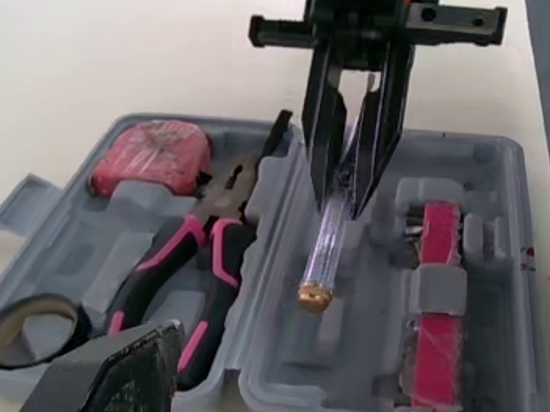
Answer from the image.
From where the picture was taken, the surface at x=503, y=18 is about 9 inches away.
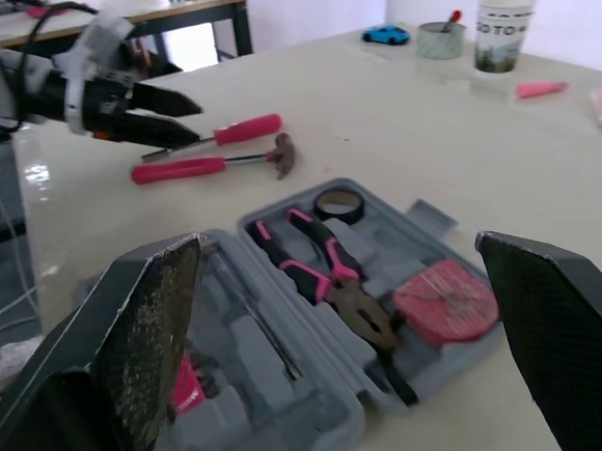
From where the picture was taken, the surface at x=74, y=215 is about 16 inches away.
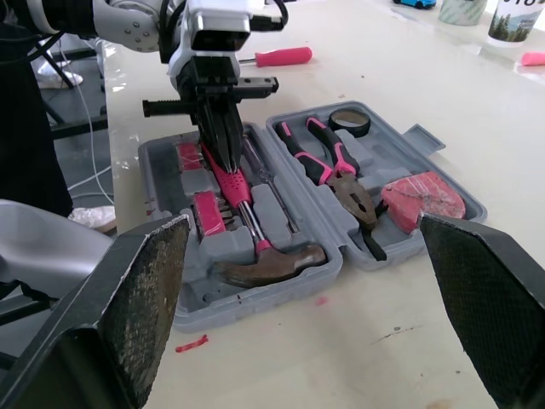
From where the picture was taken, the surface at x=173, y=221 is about 4 inches away.
